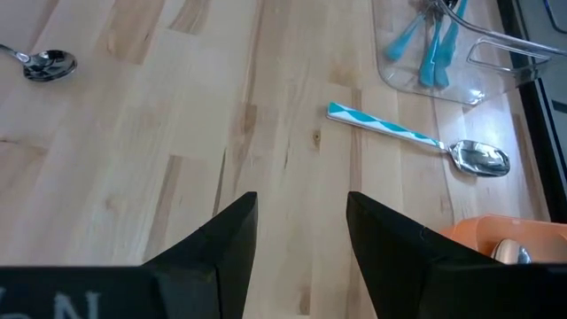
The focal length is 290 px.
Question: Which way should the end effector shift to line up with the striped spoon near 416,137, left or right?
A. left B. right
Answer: B

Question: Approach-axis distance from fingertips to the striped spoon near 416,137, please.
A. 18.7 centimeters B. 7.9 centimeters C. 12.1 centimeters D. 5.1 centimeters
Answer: A

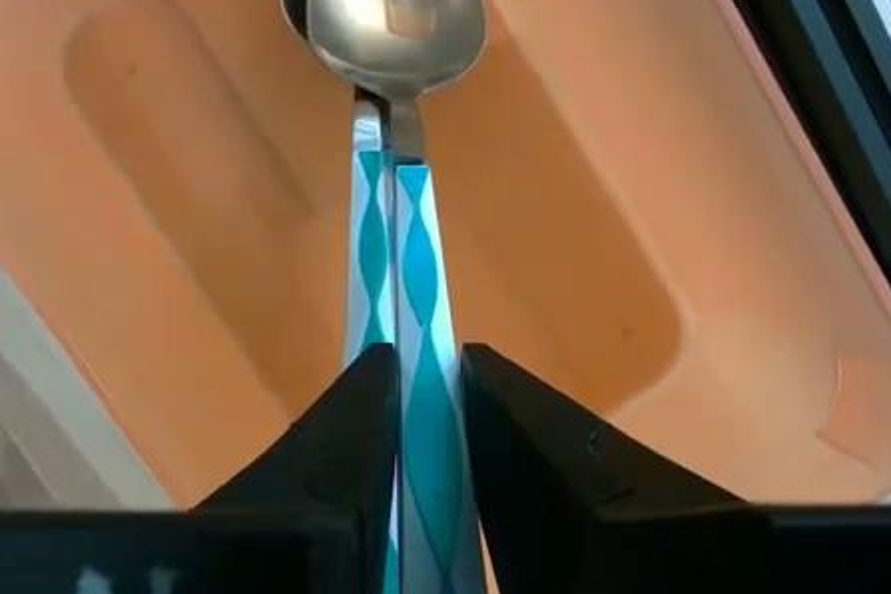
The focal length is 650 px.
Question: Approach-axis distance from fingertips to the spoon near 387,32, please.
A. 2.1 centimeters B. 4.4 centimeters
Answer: B

